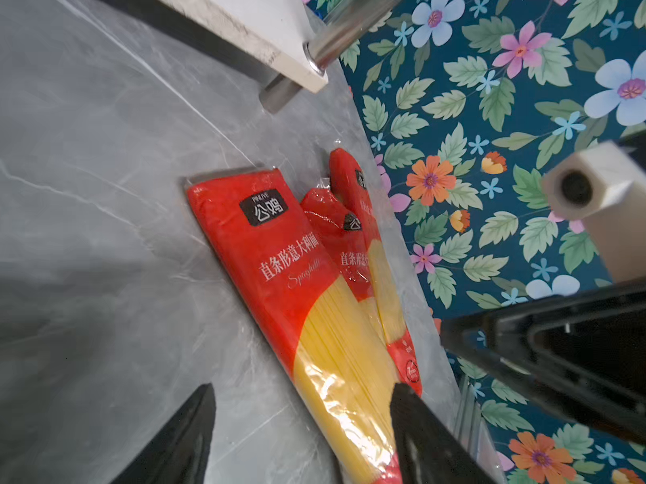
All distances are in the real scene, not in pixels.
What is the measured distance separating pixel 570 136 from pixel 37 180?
0.612m

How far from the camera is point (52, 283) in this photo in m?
0.112

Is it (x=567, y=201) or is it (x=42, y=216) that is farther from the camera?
(x=567, y=201)

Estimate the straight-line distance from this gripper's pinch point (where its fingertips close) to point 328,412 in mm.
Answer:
103

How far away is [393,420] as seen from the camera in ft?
0.306

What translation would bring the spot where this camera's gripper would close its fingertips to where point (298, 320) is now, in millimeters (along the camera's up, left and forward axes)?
(2, 10, 90)

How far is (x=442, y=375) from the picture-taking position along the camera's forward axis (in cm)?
44.8

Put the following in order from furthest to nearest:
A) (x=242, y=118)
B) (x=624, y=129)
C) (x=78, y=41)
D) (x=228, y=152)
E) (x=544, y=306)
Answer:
(x=624, y=129), (x=242, y=118), (x=228, y=152), (x=78, y=41), (x=544, y=306)

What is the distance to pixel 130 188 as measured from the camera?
0.496 feet

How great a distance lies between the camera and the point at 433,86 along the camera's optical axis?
0.524 meters

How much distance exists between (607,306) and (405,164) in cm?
49.9

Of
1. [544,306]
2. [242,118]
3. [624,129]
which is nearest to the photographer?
[544,306]

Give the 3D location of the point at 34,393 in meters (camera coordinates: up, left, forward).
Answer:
(-0.056, 0.114, 0.098)

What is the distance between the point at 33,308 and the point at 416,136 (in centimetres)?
58.2

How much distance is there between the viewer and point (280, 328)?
0.177 m

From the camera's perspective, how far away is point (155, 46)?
19.6 cm

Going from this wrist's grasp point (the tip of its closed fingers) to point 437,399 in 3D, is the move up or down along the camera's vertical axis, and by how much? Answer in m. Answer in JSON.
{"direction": "down", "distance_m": 0.165}

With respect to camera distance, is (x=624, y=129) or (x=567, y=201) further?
(x=624, y=129)

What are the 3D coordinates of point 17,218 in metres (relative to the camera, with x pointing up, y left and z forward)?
(0.010, 0.133, 0.109)

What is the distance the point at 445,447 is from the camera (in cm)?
6.6

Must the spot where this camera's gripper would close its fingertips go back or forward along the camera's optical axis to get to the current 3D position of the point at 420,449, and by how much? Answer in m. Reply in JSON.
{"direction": "back", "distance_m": 0.020}

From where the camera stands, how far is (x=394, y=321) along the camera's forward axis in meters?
0.307

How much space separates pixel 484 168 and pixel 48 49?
564 millimetres

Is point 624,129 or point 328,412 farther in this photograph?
point 624,129

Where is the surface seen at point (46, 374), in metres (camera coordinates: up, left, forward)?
(-0.050, 0.113, 0.102)

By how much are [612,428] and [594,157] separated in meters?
0.127

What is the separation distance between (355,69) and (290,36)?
1.383ft
